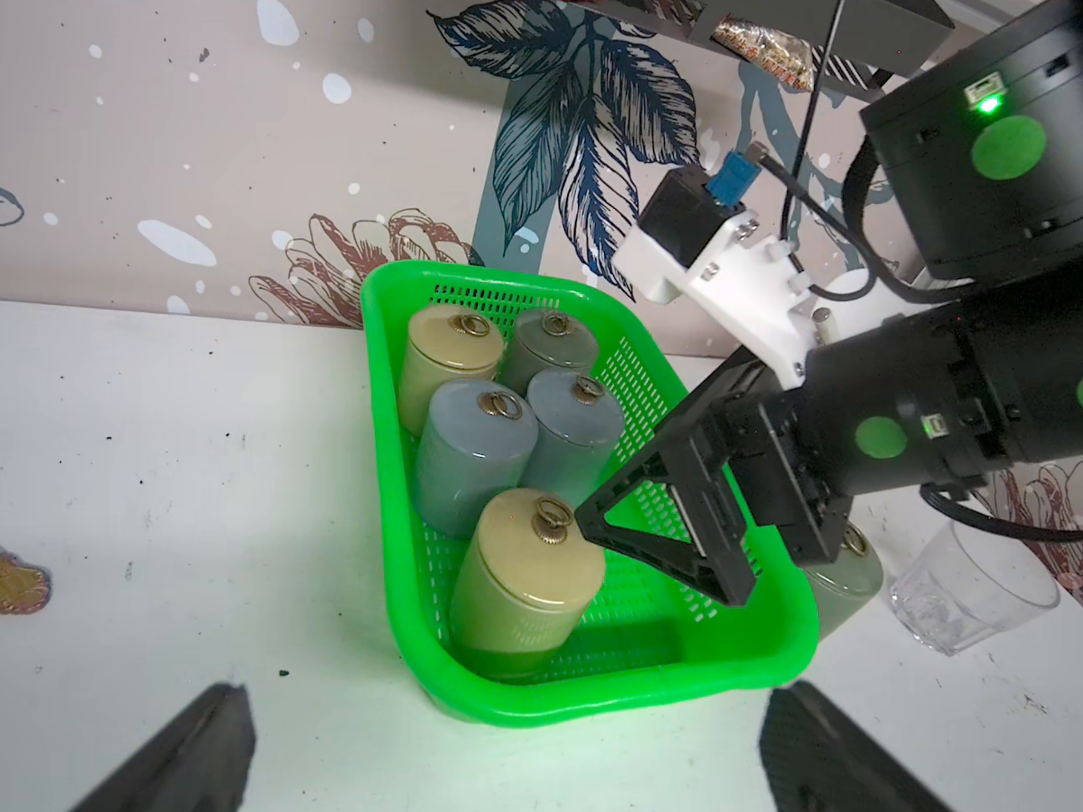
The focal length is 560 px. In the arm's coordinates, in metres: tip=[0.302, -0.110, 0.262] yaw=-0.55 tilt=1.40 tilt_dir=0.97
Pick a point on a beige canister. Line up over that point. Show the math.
Beige canister: pixel (456, 343)
Spot straight below the gripper: below the image
Offset right in the image ≈ -0.002 m
Offset up in the image ≈ 0.324 m
Image right, in the arm's axes = (cos(yaw), sin(yaw)) = (cos(-0.55), sin(-0.55)) = (0.853, -0.523)
Image up, in the arm's axes = (-sin(yaw), cos(yaw)) = (0.523, 0.853)
Move = offset right * image right + offset up * image up = -0.002 * (0.853, -0.523) + 0.324 * (0.523, 0.853) = (0.168, 0.277) m
Goal = tip + move = (0.302, -0.110) + (0.168, 0.277) = (0.470, 0.167) m
Distance to move = sqrt(0.168^2 + 0.277^2) = 0.324 m
Lined up already (within 0.02 m)? 0.324 >= 0.02, so no
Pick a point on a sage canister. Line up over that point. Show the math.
Sage canister: pixel (529, 582)
Spot straight below the gripper: below the image
Offset right in the image ≈ 0.054 m
Offset up in the image ≈ 0.136 m
Image right, in the arm's axes = (cos(yaw), sin(yaw)) = (cos(-0.55), sin(-0.55)) = (0.853, -0.523)
Image up, in the arm's axes = (-sin(yaw), cos(yaw)) = (0.523, 0.853)
Move = offset right * image right + offset up * image up = 0.054 * (0.853, -0.523) + 0.136 * (0.523, 0.853) = (0.117, 0.088) m
Goal = tip + move = (0.302, -0.110) + (0.117, 0.088) = (0.419, -0.022) m
Distance to move = sqrt(0.117^2 + 0.088^2) = 0.146 m
Lined up already (within 0.02 m)? 0.146 >= 0.02, so no
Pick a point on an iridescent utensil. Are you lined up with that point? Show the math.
Iridescent utensil: pixel (12, 582)
Spot straight below the gripper: below the image
Offset right in the image ≈ -0.222 m
Offset up in the image ≈ 0.146 m
Image right, in the arm's axes = (cos(yaw), sin(yaw)) = (cos(-0.55), sin(-0.55)) = (0.853, -0.523)
Image up, in the arm's axes = (-sin(yaw), cos(yaw)) = (0.523, 0.853)
Move = offset right * image right + offset up * image up = -0.222 * (0.853, -0.523) + 0.146 * (0.523, 0.853) = (-0.113, 0.241) m
Goal = tip + move = (0.302, -0.110) + (-0.113, 0.241) = (0.189, 0.131) m
Distance to move = sqrt((-0.113)^2 + 0.241^2) = 0.266 m
Lined up (within 0.02 m)? 0.266 >= 0.02, so no
